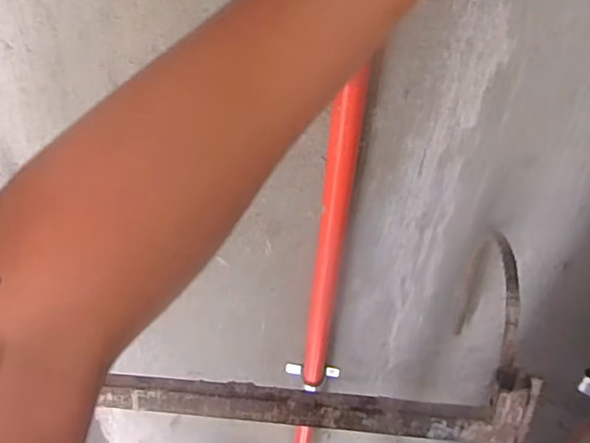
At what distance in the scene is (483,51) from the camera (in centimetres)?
43.0

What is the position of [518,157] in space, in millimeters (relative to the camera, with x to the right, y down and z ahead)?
(182, -52, 495)

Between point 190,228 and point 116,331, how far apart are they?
5.7 centimetres

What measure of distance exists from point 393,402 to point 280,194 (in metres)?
0.208

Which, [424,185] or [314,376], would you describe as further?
[314,376]

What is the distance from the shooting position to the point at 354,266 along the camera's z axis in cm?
60.0

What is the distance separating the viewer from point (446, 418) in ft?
1.568

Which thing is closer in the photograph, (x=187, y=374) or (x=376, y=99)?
(x=376, y=99)

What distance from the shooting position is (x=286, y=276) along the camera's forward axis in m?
0.614

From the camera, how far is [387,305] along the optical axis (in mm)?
647

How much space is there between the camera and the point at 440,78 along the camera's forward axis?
0.447 metres

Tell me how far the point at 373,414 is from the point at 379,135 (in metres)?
0.233

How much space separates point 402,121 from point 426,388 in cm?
43.1

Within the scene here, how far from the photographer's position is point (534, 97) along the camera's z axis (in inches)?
17.80

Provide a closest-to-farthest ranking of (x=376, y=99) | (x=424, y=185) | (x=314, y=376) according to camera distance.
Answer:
(x=376, y=99)
(x=424, y=185)
(x=314, y=376)

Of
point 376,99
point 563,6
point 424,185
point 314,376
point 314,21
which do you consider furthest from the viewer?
point 314,376

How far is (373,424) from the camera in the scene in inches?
18.88

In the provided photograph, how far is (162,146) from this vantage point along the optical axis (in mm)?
215

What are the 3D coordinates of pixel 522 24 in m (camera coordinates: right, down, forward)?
(0.154, -0.135, 0.415)

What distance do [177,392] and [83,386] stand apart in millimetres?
268

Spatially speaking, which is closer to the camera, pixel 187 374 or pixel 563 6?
pixel 563 6

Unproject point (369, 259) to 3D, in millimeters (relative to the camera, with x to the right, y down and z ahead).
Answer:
(74, 40, 593)

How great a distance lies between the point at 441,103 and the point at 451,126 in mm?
24
